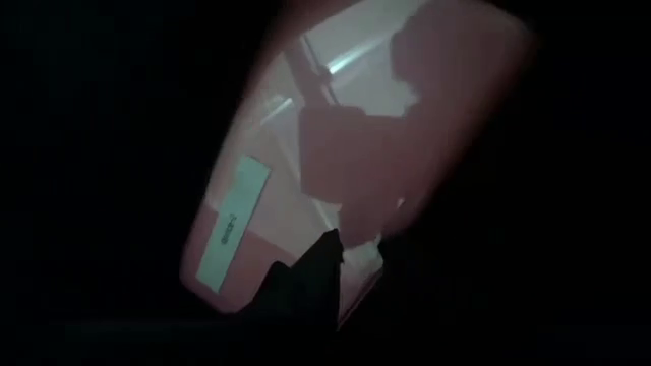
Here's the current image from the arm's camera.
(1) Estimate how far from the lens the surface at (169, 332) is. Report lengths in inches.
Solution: That's 1.4 inches.
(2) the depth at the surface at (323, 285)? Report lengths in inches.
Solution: The depth is 2.6 inches.
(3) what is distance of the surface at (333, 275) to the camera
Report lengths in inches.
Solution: Estimated at 2.9 inches.
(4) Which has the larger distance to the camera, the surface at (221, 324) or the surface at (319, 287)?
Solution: The surface at (319, 287), by depth.
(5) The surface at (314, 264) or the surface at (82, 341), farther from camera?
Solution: The surface at (314, 264), by depth.
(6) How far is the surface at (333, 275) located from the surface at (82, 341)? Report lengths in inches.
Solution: That's roughly 1.9 inches.
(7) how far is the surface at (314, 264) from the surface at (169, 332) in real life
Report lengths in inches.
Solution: Close to 1.7 inches.
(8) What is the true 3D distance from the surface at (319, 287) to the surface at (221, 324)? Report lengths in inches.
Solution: Just about 1.3 inches.
